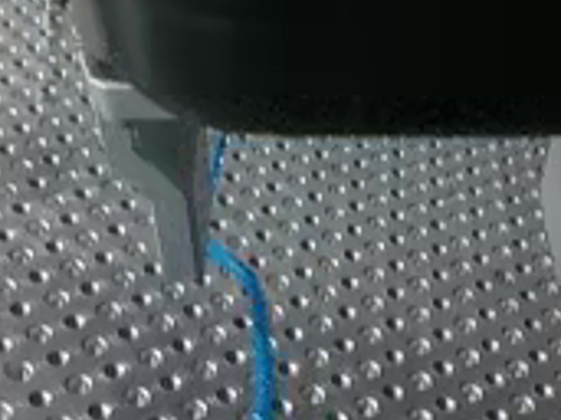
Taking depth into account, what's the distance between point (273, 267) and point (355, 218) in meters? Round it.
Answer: 0.06 meters
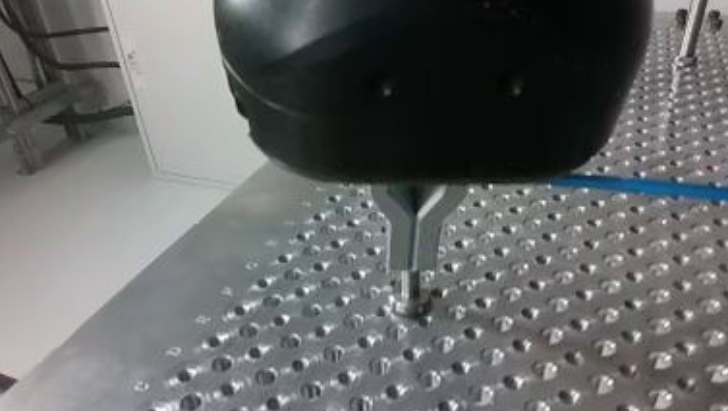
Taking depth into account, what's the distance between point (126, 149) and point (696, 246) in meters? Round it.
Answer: 1.91 meters
